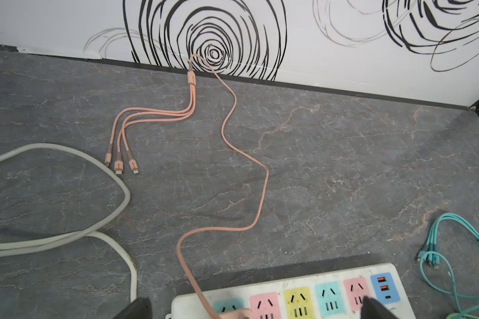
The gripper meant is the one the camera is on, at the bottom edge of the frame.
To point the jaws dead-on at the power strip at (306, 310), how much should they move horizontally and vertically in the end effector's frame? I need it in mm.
right 62, down 165

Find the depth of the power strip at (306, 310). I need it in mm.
270

